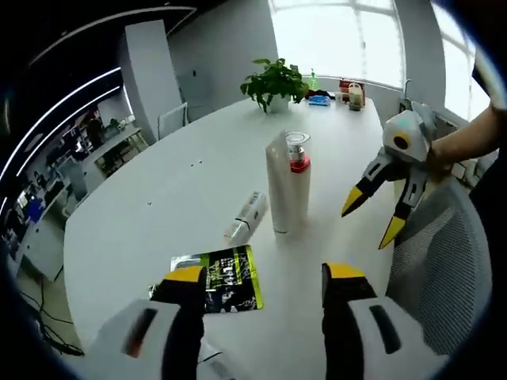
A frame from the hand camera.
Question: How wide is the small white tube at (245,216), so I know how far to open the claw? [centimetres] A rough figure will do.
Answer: approx. 5 centimetres

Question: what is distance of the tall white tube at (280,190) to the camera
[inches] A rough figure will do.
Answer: approx. 8 inches

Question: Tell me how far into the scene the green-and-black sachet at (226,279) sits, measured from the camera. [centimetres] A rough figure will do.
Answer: approx. 24 centimetres

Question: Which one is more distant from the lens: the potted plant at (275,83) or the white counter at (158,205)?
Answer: the potted plant

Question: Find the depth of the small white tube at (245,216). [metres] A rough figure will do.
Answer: approx. 0.31 metres

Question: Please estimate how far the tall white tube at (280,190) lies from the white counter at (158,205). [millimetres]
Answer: approx. 379 millimetres

